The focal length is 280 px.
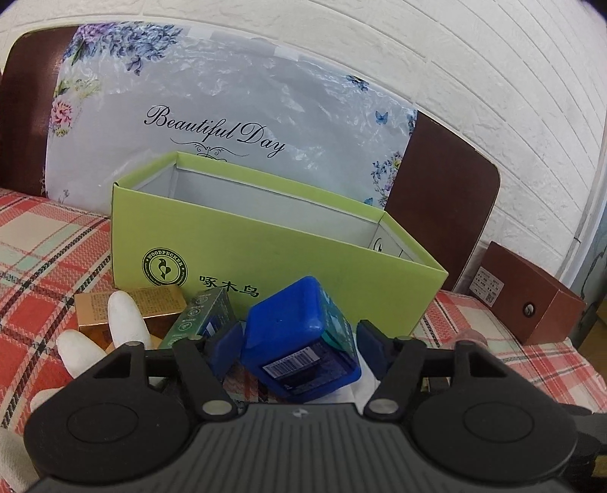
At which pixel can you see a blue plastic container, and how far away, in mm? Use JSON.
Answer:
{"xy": [304, 341], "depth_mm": 129}

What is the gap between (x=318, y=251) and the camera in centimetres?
20.0

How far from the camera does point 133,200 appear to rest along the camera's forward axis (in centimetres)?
16.5

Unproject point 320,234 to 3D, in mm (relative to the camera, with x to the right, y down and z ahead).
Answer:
(28, -29, 366)

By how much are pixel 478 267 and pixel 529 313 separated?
0.17 m

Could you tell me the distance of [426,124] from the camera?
33.3 centimetres

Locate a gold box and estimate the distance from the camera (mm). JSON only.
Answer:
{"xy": [152, 303], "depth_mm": 172}

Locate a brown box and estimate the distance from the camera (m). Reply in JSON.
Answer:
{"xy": [531, 300], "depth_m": 0.343}

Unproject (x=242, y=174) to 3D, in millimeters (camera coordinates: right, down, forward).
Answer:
(-66, -97, 320)

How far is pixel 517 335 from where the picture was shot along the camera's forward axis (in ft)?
1.16

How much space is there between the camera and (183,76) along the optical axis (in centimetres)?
25.8

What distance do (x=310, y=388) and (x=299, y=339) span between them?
0.04 m

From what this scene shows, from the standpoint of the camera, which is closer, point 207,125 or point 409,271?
point 409,271

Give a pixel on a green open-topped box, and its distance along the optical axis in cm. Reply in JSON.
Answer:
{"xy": [273, 247], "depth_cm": 19.5}

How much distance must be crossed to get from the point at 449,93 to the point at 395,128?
133mm

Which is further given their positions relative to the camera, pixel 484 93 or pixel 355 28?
pixel 484 93

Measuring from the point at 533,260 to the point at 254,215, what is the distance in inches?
26.70

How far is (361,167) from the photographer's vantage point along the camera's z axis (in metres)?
0.34

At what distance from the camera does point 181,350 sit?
89 mm

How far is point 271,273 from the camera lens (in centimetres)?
20.5

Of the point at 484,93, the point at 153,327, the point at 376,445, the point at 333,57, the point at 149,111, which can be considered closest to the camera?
the point at 376,445

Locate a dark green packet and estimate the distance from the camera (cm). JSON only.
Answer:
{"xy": [205, 315], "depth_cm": 14.4}
